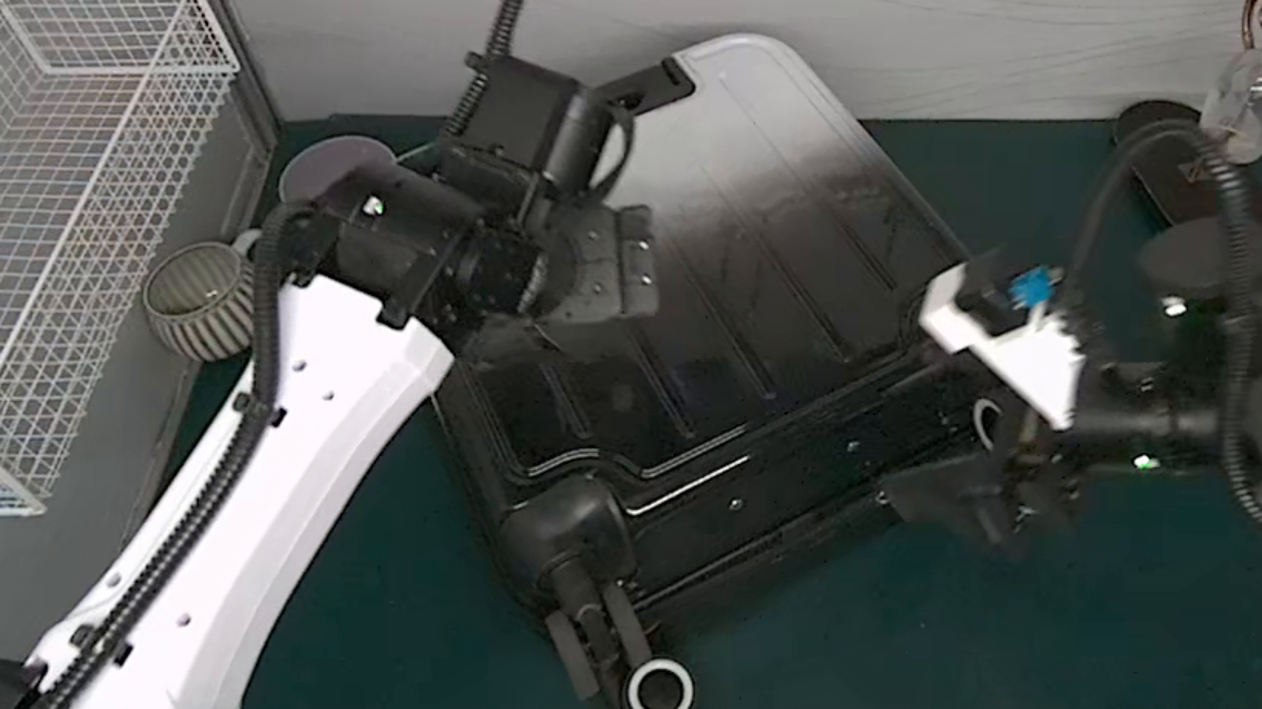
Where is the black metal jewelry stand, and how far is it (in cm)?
(1173, 162), 118.5 cm
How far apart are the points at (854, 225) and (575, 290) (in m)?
0.289
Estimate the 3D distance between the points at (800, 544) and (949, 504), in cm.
26.5
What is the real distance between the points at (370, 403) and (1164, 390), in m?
0.366
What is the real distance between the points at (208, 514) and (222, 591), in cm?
2.9
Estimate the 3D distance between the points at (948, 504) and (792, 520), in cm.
25.4
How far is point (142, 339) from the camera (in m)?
1.006
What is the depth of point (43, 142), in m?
0.783
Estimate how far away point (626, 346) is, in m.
0.782
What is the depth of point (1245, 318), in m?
0.469
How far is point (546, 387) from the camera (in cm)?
76.3
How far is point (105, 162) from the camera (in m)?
0.666
